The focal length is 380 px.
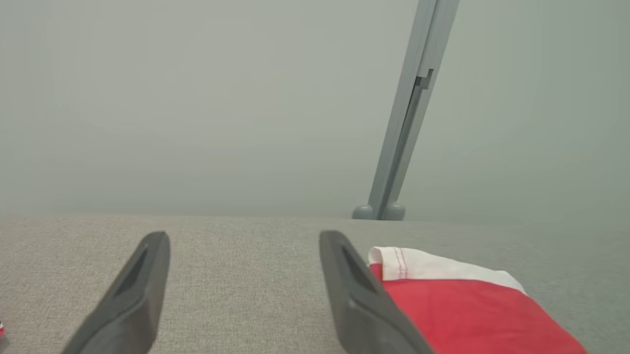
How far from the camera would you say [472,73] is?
730 millimetres

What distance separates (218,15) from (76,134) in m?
0.308

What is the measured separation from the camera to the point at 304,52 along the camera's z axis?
25.23 inches

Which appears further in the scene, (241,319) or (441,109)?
(441,109)

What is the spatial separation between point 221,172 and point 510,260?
469mm

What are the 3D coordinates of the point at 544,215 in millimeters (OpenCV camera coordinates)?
(495, 86, 901)

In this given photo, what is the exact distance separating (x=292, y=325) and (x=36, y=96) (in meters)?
0.572

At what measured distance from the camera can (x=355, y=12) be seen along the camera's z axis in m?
0.635

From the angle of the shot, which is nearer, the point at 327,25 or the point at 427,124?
the point at 327,25

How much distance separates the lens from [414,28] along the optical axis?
26.39 inches

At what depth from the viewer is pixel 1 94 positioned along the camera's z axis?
546mm

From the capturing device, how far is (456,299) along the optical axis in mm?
245

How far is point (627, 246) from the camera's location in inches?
19.85

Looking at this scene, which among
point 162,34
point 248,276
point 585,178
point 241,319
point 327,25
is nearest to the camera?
point 241,319

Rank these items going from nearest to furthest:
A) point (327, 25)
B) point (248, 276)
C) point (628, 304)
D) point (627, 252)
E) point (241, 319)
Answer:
point (241, 319)
point (248, 276)
point (628, 304)
point (627, 252)
point (327, 25)

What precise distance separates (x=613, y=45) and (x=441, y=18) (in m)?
0.330

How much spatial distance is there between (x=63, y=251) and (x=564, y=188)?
3.088 ft

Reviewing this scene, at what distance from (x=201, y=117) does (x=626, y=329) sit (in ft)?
1.937

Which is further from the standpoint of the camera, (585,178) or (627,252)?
(585,178)

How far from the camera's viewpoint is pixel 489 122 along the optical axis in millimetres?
778

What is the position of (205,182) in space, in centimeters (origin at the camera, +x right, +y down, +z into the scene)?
(-20.4, 1.0, 69.1)

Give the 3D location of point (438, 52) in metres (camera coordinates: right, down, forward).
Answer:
(0.204, -0.209, 0.702)

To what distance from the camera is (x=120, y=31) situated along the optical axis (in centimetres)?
56.0
